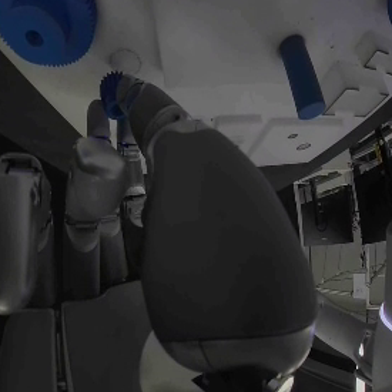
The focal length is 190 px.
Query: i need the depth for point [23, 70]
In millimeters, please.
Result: 92 millimeters
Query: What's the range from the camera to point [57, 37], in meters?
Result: 0.063 meters
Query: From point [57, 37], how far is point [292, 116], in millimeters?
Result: 226 millimeters
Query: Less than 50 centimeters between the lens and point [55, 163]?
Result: yes
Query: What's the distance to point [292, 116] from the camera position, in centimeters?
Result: 20.0 centimeters
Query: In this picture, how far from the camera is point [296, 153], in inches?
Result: 11.6 inches
